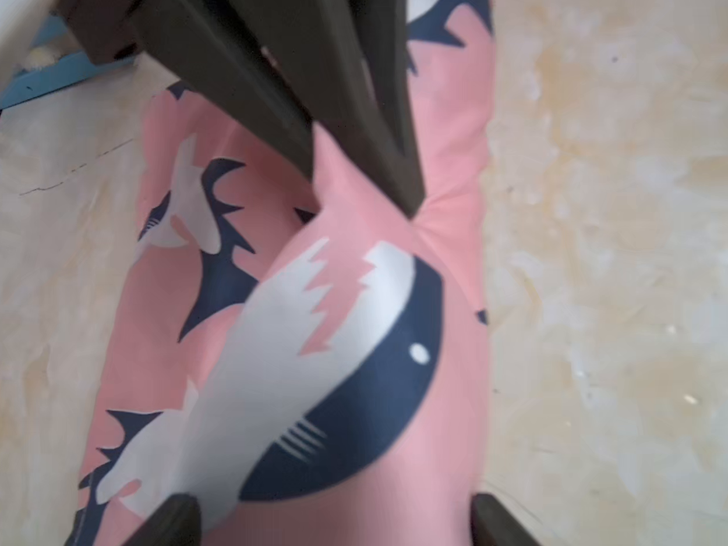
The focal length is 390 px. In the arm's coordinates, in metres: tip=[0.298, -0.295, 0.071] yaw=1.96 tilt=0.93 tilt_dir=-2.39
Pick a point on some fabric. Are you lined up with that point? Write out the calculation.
Fabric: pixel (293, 391)
Spot straight below the gripper: (323, 517)
Gap right in the picture: about 0.003 m
Gap up in the picture: about 0.026 m
Picture right, in the arm's axes = (cos(yaw), sin(yaw)) = (cos(1.96), sin(1.96)) = (-0.379, 0.925)
Picture up, in the arm's axes = (-sin(yaw), cos(yaw)) = (-0.925, -0.379)
Move = gap right * picture right + gap up * picture up = 0.003 * (-0.379, 0.925) + 0.026 * (-0.925, -0.379) = (-0.025, -0.007) m
New position = tip + move = (0.298, -0.295) + (-0.025, -0.007) = (0.273, -0.302) m
Length of the move = sqrt((-0.025)^2 + (-0.007)^2) = 0.026 m
Lined up (within 0.02 m)? 0.026 >= 0.02, so no
